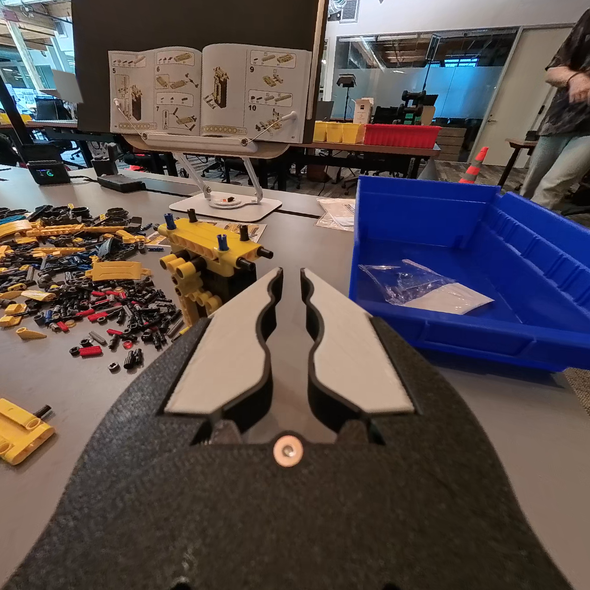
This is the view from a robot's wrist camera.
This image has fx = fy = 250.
> When you look at this photo, can you tell me which of the two, the yellow-and-black assembly at x=210, y=255 or the blue bin at x=447, y=338, is positioned farther away from the camera that took it?
[a] the yellow-and-black assembly
[b] the blue bin
b
> Is it pixel x=528, y=327 or pixel x=7, y=72 that's farther from the camera?
[a] pixel x=528, y=327
[b] pixel x=7, y=72
b
> Please report the distance between the lens and pixel x=201, y=147.
[a] 43.1 centimeters
[b] 63.6 centimeters
a
> I'd like to know which is nearer the camera: pixel x=460, y=247 or pixel x=185, y=398.
[a] pixel x=460, y=247
[b] pixel x=185, y=398
b
